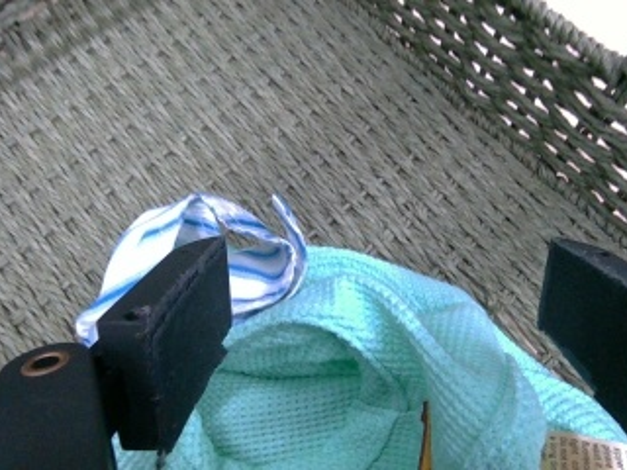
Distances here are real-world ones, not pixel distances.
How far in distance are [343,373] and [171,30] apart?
19.2cm

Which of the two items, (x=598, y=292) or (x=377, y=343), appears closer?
(x=598, y=292)

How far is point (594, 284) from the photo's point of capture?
77 mm

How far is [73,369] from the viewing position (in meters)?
0.064

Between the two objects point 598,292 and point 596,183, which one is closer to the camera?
point 598,292

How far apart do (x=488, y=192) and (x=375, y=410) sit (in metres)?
0.105

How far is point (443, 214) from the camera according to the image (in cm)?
18.3

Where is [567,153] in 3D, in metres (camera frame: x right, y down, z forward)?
(0.103, -0.033, 0.164)

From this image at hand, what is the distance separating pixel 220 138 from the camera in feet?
0.672

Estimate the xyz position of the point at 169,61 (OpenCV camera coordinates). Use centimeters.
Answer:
(-7.2, -8.8, 22.1)

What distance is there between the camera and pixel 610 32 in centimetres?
20.6

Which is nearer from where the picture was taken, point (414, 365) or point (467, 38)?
point (414, 365)

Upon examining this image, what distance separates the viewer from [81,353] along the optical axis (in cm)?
6.8

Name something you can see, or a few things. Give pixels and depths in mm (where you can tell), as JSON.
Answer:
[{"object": "blue-and-white striped cloth", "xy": [251, 251]}, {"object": "mint-green cloth", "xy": [365, 382], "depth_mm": 140}]

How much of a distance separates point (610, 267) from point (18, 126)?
250 mm

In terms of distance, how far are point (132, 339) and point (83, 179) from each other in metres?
0.164

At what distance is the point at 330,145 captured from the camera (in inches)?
7.81

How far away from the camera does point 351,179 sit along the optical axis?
19.3 cm
